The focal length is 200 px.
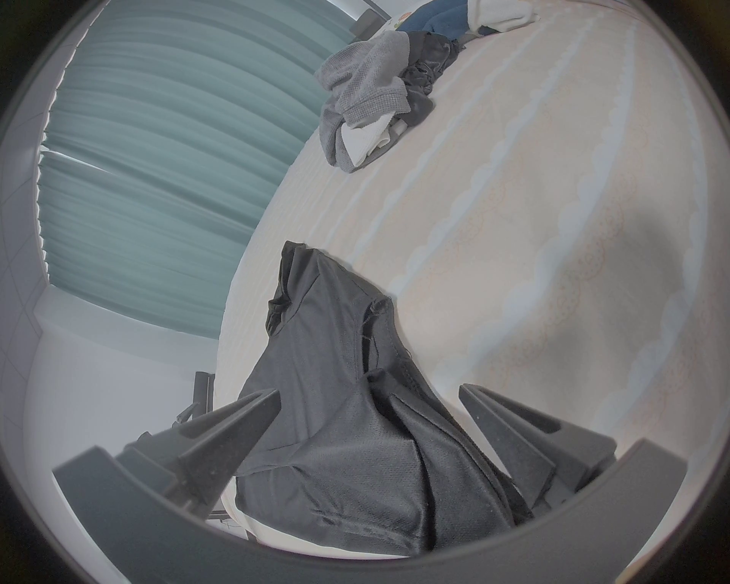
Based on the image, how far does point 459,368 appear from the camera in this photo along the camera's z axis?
0.11m

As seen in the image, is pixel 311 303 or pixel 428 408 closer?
pixel 428 408

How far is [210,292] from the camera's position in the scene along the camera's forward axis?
5.436ft

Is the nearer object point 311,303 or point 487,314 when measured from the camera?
point 487,314

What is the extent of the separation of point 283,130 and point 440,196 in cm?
144.4

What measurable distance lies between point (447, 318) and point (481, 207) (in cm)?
8.2

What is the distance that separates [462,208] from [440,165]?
0.06 m

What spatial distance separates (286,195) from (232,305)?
63.9 cm

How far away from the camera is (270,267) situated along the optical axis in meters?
0.48

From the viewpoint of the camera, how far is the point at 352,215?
0.802 ft

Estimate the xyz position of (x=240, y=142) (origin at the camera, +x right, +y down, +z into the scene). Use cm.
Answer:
(-81.6, -98.1, 96.2)

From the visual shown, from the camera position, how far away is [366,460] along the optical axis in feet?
0.40

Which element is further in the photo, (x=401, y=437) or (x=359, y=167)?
(x=359, y=167)

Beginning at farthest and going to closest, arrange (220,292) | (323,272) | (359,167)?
(220,292)
(359,167)
(323,272)

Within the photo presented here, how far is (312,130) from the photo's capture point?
42.51 inches

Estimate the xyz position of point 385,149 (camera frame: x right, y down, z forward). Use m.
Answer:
(0.029, -0.196, 0.235)

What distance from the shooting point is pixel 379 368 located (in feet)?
0.44

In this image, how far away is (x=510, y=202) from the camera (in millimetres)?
106

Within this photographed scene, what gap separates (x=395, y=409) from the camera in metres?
0.11

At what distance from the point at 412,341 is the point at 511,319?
0.218ft

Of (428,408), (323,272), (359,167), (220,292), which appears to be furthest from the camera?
(220,292)

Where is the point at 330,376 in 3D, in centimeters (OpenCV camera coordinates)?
(-3.3, 8.1, 18.0)
